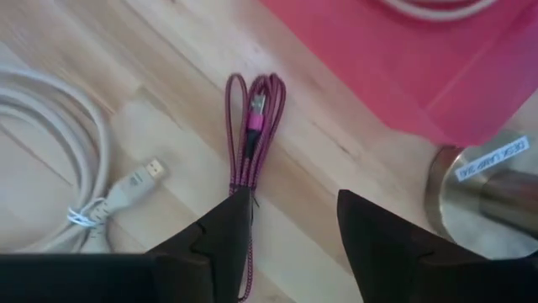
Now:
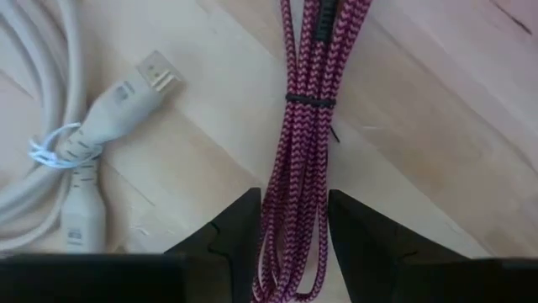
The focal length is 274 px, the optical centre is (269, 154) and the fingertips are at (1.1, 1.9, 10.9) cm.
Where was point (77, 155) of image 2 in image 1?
[101, 218]
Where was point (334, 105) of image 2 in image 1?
[255, 188]
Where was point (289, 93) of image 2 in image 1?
[231, 183]
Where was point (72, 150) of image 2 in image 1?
[99, 214]
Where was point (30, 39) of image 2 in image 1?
[76, 145]
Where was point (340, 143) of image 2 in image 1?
[259, 207]
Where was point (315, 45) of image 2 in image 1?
[245, 159]
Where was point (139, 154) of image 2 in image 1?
[137, 216]
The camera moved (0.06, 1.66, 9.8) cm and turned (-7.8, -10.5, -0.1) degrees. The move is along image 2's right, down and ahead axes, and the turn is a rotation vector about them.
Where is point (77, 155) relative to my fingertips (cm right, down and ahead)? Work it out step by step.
In image 1: (101, 218)
Lens distortion: small
Without the rotation = (101, 218) rotated by (7.8, 10.5, 0.1) degrees = (166, 176)
Parallax in x = 166 − 77 = 89 px
Pixels from centre = 166 − 269 = -103 px
Depth = (focal length × move right − pixels from centre × move ahead) ÷ parallax = (274 × 0.06 − (-103) × 9.8) ÷ 89 = (16.44 − (-1009.4)) ÷ 89 = 1025.84 ÷ 89 = 11.5 cm
Right of the camera = (x − centre x) × depth ÷ focal length = (77 − 269) × 11.5 ÷ 274 = -8.1 cm
Down from the camera = (y − centre y) × depth ÷ focal length = (155 − 154) × 11.5 ÷ 274 = 0.0 cm
Offset = (right, down, depth) − fingertips = (-8.1, 0.0, 11.5) − (1.1, 1.9, 10.9) = (-9.2, -1.9, 0.6) cm
Between the fingers? no
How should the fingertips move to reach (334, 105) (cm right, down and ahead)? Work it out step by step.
In image 1: (255, 188)
Lens distortion: small
Without the rotation = (255, 188) rotated by (7.8, 10.5, 0.1) degrees = (305, 151)
Parallax in y = 151 − 105 = 46 px
Pixels from centre = 151 − 154 = -3 px
Depth = (focal length × move down − pixels from centre × move ahead) ÷ parallax = (274 × 1.66 − (-3) × 9.8) ÷ 46 = (454.84 − (-29.4)) ÷ 46 = 484.24 ÷ 46 = 10.5 cm
Right of the camera = (x − centre x) × depth ÷ focal length = (334 − 269) × 10.5 ÷ 274 = 2.5 cm
Down from the camera = (y − centre y) × depth ÷ focal length = (105 − 154) × 10.5 ÷ 274 = -1.9 cm
Offset = (right, down, depth) − fingertips = (2.5, -1.9, 10.5) − (1.1, 1.9, 10.9) = (1.4, -3.8, -0.4) cm
Between the fingers? no
